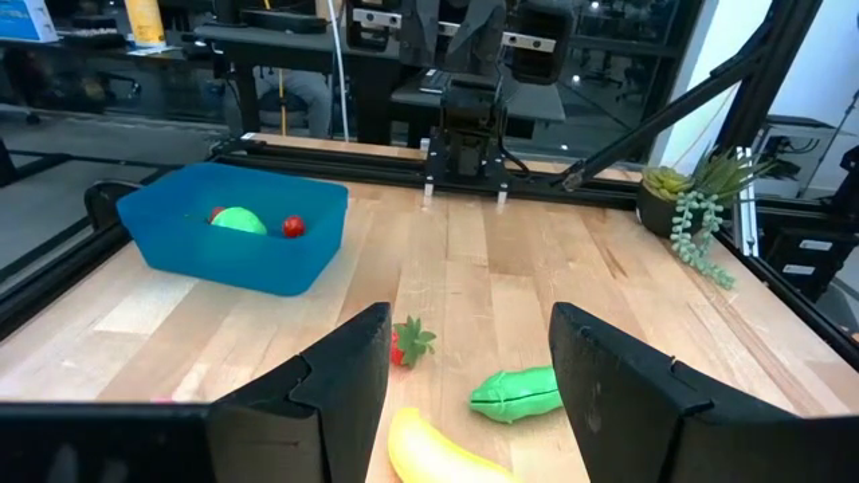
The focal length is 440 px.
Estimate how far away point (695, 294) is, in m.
0.470
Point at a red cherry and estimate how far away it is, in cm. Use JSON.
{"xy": [290, 226], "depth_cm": 47.9}
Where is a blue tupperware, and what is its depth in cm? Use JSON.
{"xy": [273, 263], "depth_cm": 38.1}
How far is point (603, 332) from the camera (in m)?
0.086
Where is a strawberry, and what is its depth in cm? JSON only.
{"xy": [412, 340], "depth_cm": 33.4}
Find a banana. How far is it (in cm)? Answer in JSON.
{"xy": [427, 458], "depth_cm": 24.7}
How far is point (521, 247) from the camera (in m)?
0.521
